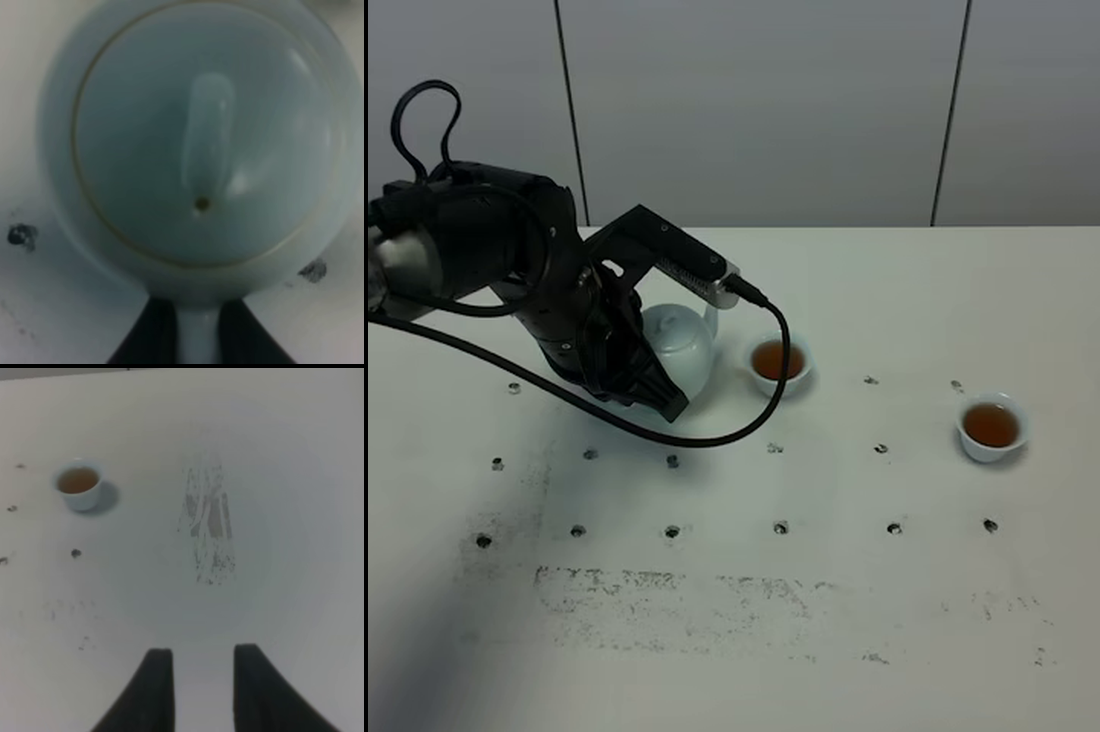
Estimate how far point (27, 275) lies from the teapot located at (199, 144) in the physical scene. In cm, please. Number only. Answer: 8.5
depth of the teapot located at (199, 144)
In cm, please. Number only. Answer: 15.1
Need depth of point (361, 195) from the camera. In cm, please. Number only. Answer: 17.2
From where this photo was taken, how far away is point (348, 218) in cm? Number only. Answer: 17.3
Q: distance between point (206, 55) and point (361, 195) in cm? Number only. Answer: 7.7
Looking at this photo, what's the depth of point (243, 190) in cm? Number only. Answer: 15.5
